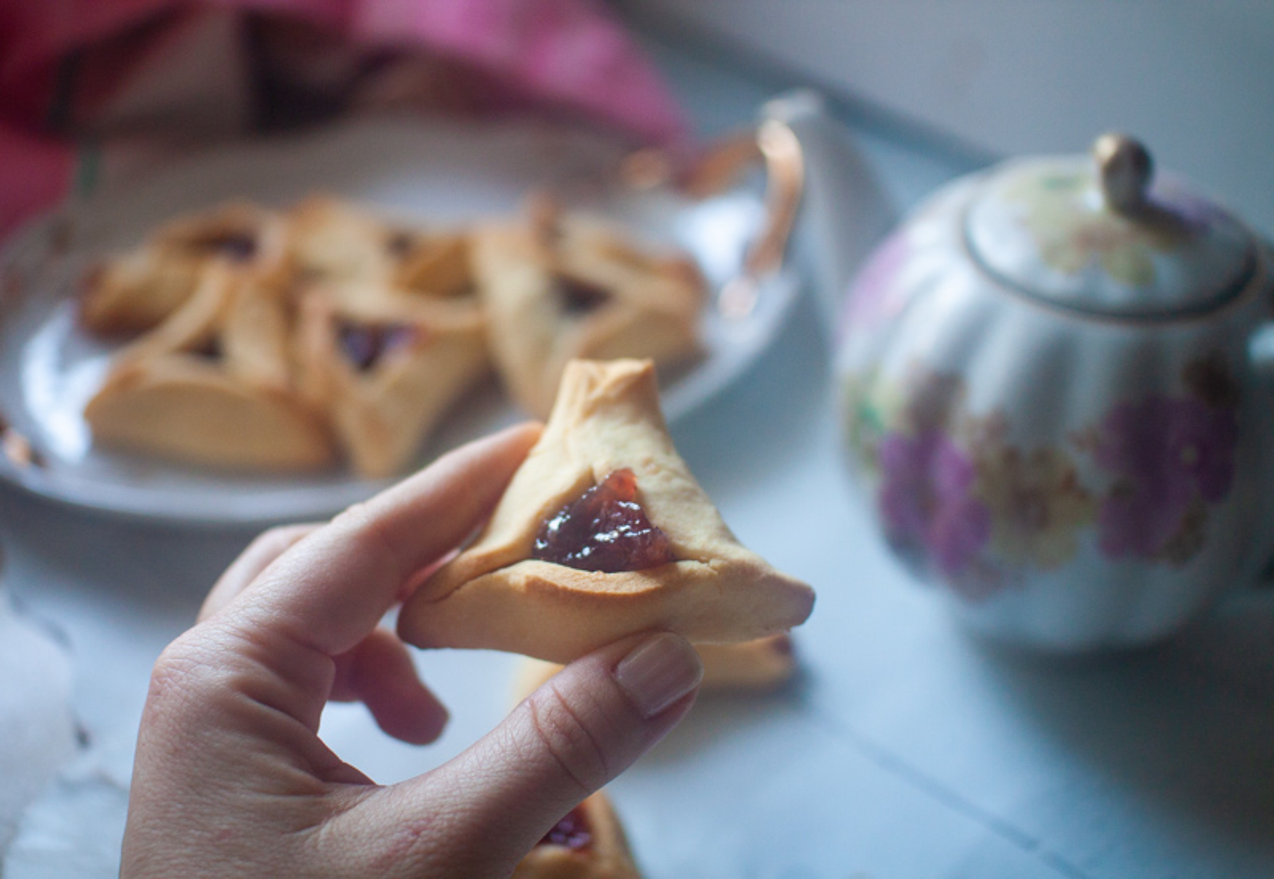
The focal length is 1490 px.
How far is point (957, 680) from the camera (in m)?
0.404
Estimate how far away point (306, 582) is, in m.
0.292
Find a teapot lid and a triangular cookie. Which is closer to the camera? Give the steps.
Teapot lid: pixel (1107, 236), depth ≈ 35.4 cm
Triangular cookie: pixel (625, 529), depth ≈ 28.1 cm
Depths: 28.1 < 35.4
Answer: triangular cookie
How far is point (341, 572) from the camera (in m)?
0.295
